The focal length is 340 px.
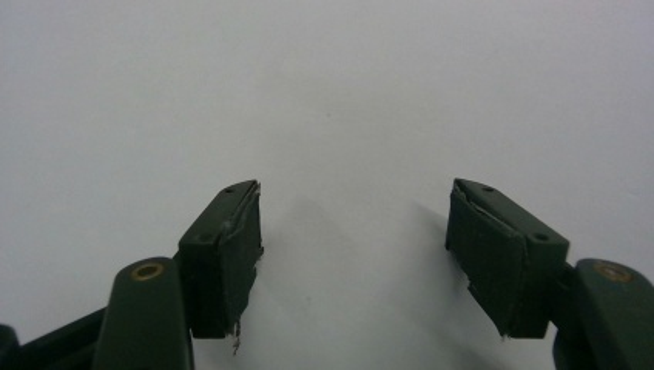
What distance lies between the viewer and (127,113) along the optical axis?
14.4cm

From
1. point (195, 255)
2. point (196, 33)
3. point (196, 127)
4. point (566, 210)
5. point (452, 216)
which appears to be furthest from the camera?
point (196, 33)

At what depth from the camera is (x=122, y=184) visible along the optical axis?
12.5 cm

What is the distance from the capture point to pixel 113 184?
0.412 feet

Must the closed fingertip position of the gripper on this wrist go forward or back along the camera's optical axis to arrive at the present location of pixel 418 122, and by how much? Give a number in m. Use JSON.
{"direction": "forward", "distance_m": 0.023}

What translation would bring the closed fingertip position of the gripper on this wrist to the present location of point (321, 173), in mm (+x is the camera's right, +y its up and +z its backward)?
(-11, 11, -12)

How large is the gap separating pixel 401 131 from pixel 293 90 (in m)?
0.050

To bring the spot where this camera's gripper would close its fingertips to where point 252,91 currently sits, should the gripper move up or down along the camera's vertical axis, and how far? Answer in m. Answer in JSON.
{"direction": "up", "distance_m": 0.047}

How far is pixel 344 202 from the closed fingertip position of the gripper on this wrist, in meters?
0.006

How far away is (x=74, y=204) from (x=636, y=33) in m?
0.255

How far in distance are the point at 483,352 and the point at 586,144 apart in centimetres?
9.1

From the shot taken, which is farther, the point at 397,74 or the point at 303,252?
the point at 397,74

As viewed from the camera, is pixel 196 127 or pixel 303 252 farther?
pixel 196 127

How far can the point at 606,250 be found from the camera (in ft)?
0.351

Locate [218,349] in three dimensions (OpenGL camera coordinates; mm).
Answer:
(-31, -47, -95)

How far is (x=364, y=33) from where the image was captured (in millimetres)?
165

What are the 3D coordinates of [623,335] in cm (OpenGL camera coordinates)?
(4.3, -2.2, -4.8)

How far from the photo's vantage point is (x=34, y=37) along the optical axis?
0.563ft

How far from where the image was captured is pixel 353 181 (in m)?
0.122

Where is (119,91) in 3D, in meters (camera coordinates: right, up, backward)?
(-0.093, 0.042, -0.150)

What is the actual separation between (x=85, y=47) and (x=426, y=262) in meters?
0.190

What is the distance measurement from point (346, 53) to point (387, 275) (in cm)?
10.5

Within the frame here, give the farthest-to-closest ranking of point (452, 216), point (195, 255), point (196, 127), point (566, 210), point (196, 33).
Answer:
point (196, 33)
point (196, 127)
point (566, 210)
point (452, 216)
point (195, 255)

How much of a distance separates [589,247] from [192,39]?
0.620ft

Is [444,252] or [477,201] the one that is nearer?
[477,201]

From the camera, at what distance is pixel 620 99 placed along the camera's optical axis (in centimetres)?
13.9

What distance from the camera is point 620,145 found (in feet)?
0.418
